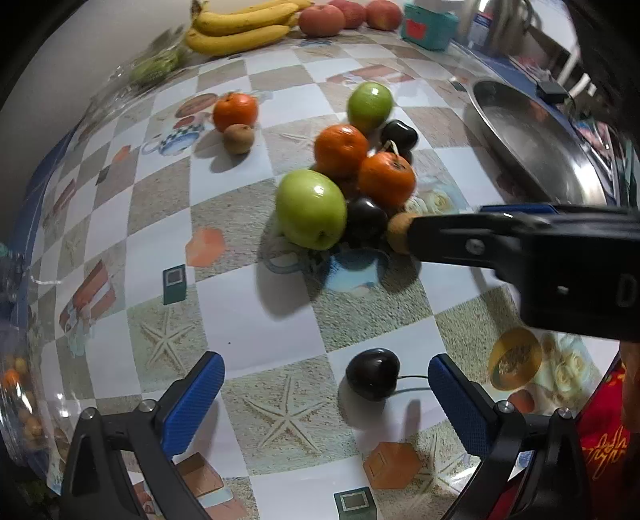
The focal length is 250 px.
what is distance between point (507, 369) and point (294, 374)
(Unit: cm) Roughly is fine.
14 cm
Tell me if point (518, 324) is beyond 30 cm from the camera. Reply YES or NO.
NO
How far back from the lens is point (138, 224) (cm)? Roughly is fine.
16 cm
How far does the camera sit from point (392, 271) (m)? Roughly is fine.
0.14 m
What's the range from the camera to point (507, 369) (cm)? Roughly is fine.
12 cm
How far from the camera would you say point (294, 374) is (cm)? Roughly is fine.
13 cm
